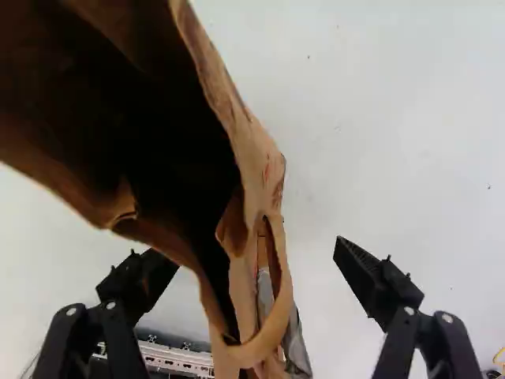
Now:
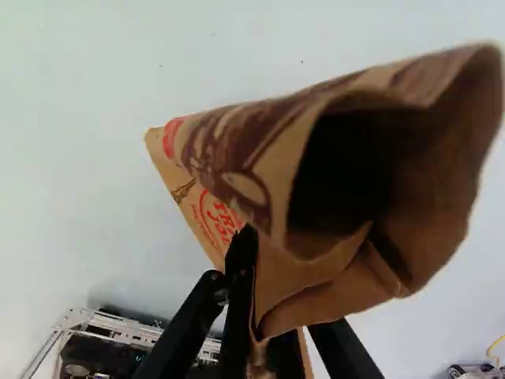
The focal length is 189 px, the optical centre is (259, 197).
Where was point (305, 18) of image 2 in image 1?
[313, 8]
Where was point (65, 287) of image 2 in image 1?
[52, 301]
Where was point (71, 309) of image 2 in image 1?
hidden
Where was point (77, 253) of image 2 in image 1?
[64, 266]
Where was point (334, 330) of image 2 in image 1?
on the gripper
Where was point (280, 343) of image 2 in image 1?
on the gripper
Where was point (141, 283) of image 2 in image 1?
hidden
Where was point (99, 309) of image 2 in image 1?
hidden
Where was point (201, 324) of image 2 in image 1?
on the gripper
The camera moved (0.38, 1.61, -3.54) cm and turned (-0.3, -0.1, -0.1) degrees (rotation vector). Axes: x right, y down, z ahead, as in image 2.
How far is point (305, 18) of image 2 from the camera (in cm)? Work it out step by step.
In image 1: (313, 8)
Lens distortion: too large to triangulate
Depth ≈ 29.5 cm
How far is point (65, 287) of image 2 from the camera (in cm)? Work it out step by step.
In image 1: (52, 301)
Lens distortion: too large to triangulate
Depth ≈ 47.5 cm
